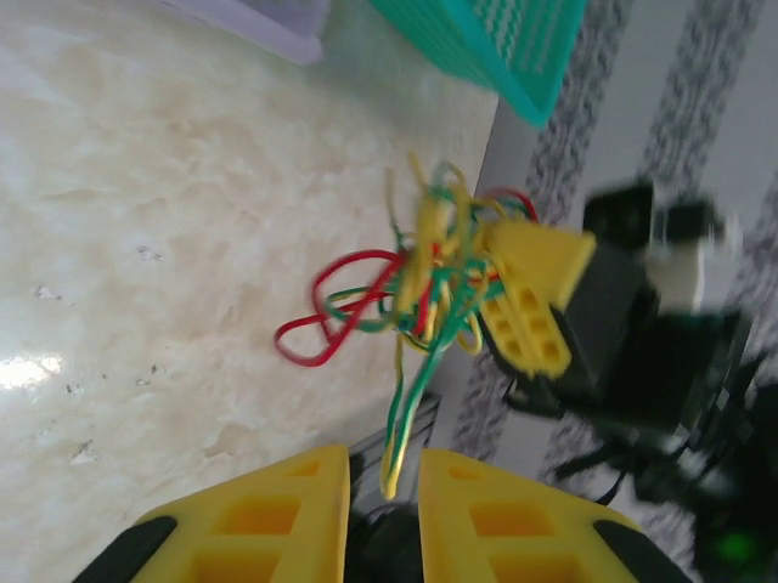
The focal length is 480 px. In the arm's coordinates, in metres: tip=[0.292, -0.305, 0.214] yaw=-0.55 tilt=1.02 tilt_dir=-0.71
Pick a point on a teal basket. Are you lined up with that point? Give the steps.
Teal basket: at (519, 49)
Going straight down, the gripper lands: left of the image
Offset right in the image ~ 0.420 m
Offset up in the image ~ 0.026 m
Image right, in the arm's axes = (cos(yaw), sin(yaw)) = (cos(-0.55), sin(-0.55)) = (0.853, -0.523)
Image up, in the arm's axes = (-sin(yaw), cos(yaw)) = (0.523, 0.853)
Move = offset right * image right + offset up * image up = 0.420 * (0.853, -0.523) + 0.026 * (0.523, 0.853) = (0.372, -0.197) m
New position = tip + move = (0.292, -0.305) + (0.372, -0.197) = (0.664, -0.502) m
Length of the move = sqrt(0.372**2 + (-0.197)**2) = 0.421 m
Lined up (within 0.02 m)? 0.421 >= 0.02, so no
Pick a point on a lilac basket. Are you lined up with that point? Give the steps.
Lilac basket: at (285, 27)
Going straight down, the gripper lands: left of the image
Offset right in the image ~ 0.108 m
Offset up in the image ~ 0.064 m
Image right, in the arm's axes = (cos(yaw), sin(yaw)) = (cos(-0.55), sin(-0.55)) = (0.853, -0.523)
Image up, in the arm's axes = (-sin(yaw), cos(yaw)) = (0.523, 0.853)
Move = offset right * image right + offset up * image up = 0.108 * (0.853, -0.523) + 0.064 * (0.523, 0.853) = (0.126, -0.002) m
New position = tip + move = (0.292, -0.305) + (0.126, -0.002) = (0.418, -0.307) m
Length of the move = sqrt(0.126**2 + (-0.002)**2) = 0.126 m
Lined up (within 0.02 m)? 0.126 >= 0.02, so no
